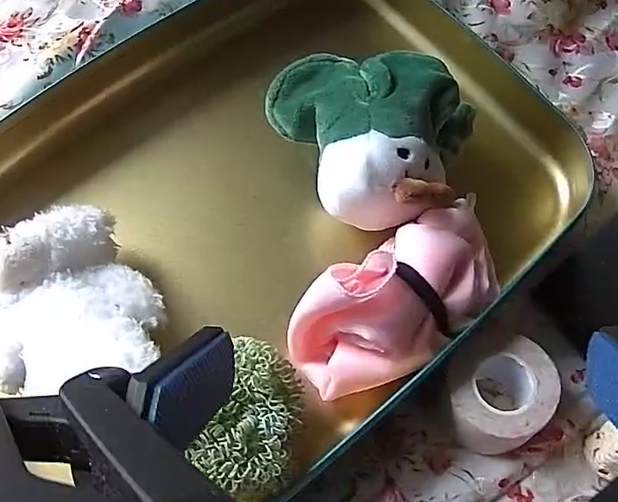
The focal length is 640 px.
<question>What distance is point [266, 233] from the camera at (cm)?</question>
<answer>29.3 cm</answer>
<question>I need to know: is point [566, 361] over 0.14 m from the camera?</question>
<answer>yes</answer>
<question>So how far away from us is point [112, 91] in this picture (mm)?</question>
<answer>312 mm</answer>
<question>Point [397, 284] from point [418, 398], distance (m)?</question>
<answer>0.056 m</answer>
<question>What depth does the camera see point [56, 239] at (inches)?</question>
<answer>9.3 in</answer>
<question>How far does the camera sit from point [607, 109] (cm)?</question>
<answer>32.6 cm</answer>
